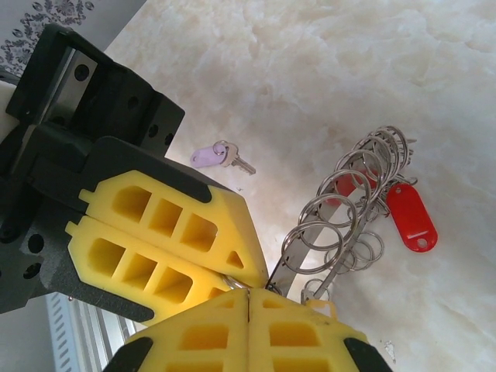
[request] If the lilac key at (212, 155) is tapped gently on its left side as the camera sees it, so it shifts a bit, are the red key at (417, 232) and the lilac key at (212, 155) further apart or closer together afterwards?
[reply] closer together
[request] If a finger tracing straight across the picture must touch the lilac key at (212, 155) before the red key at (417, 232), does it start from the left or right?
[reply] left
